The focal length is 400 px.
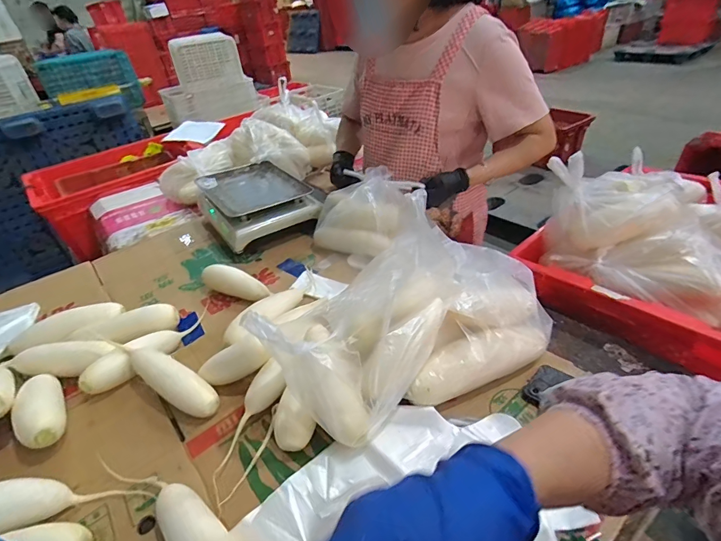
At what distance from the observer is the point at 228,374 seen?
676 mm

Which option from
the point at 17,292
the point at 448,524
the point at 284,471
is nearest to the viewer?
the point at 448,524

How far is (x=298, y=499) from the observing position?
0.483m

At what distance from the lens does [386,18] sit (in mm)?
918

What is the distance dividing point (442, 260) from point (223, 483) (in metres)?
0.430

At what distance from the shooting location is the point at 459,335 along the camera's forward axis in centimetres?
60.2

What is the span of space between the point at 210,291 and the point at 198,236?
0.274 m

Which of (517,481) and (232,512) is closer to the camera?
(517,481)

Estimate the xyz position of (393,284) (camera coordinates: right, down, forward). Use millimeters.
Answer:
(46, 19, 551)

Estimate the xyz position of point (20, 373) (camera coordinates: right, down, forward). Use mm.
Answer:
(-632, 192, 740)

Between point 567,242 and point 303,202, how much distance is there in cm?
64.3

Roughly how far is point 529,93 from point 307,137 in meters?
0.799

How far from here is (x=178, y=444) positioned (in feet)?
2.001

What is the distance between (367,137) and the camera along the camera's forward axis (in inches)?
39.52

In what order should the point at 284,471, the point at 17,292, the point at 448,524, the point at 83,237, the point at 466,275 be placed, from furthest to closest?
the point at 83,237 > the point at 17,292 > the point at 466,275 > the point at 284,471 > the point at 448,524

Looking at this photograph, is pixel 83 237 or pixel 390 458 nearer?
pixel 390 458

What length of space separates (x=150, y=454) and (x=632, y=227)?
0.899 metres

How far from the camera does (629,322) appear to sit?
0.730m

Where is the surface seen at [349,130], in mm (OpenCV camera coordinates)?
(-31, -409, 1164)

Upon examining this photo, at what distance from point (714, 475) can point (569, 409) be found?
0.081m

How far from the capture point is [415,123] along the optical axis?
35.09 inches

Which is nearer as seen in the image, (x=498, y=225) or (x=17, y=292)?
(x=17, y=292)

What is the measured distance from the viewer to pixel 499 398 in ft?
2.000
